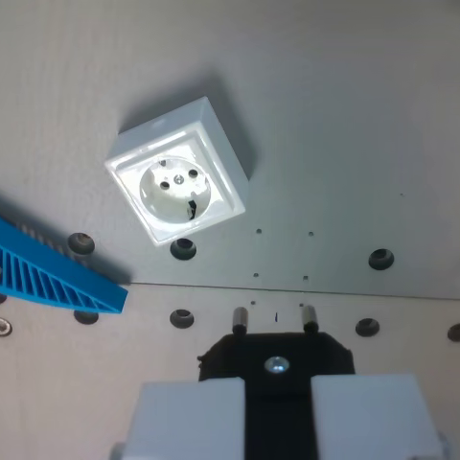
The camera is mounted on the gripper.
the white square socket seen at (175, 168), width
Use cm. 7.0
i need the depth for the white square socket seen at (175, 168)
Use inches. 13.5
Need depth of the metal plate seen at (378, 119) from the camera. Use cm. 36.5
